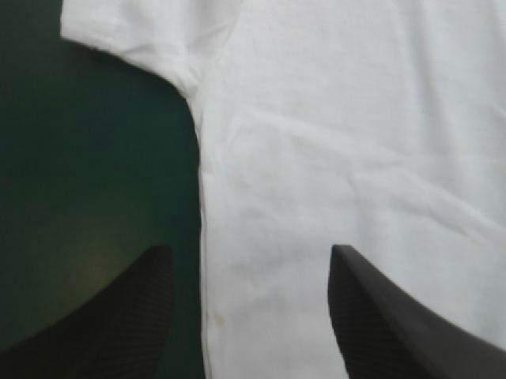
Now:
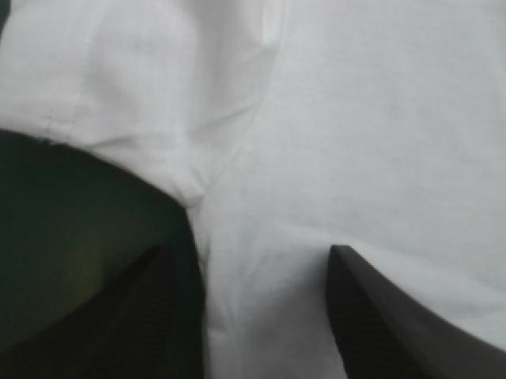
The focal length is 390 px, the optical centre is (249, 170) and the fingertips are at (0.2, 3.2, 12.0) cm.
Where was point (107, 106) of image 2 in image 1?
[135, 25]
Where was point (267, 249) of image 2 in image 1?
[241, 125]
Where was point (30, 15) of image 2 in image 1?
out of view
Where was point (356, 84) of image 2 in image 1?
[300, 19]
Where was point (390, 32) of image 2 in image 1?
out of view
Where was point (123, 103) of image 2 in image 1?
[145, 22]
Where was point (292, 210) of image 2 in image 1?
[258, 99]
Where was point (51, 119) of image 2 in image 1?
[100, 33]
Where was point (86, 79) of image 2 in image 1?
[121, 7]
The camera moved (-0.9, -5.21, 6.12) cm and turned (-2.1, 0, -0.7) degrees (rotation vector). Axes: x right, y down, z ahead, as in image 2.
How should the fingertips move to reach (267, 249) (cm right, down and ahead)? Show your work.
In image 1: (241, 125)
Lens distortion: small
Without the rotation = (241, 125) rotated by (2.1, 0, 0.7) degrees = (242, 110)
Shift in y = 110 - 249 = -139 px
Pixels from centre = 110 - 170 = -60 px
Depth = (focal length * move down - pixels from centre * move ahead) / shift = (390 * (-5.21) - (-60) * 6.12) / (-139) = (-2031.9 - (-367.2)) / (-139) = -1664.7 / (-139) = 12.0 cm
Right of the camera = (x - centre x) * depth / focal length = (267 - 249) * 12.0 / 390 = 0.6 cm
Down from the camera = (y - centre y) * depth / focal length = (249 - 170) * 12.0 / 390 = 2.4 cm
Offset = (right, down, depth) - fingertips = (0.6, 2.4, 12.0) - (0.2, 3.2, 12.0) = (0.4, -0.8, 0.0) cm
Is that point where the fingertips would close? yes
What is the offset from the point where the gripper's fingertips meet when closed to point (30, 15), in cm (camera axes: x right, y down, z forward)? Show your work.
In image 1: out of view, so can't triangulate
Estimated depth: about 12.3 cm
Right of the camera = (x - centre x) * depth / focal length = (30 - 249) * 12.3 / 390 = -6.9 cm
Down from the camera = (y - centre y) * depth / focal length = (15 - 170) * 12.3 / 390 = -4.9 cm
Offset = (right, down, depth) - fingertips = (-6.9, -4.9, 12.3) - (0.2, 3.2, 12.0) = (-7.1, -8.1, 0.3) cm
Is that point where the fingertips would close? no
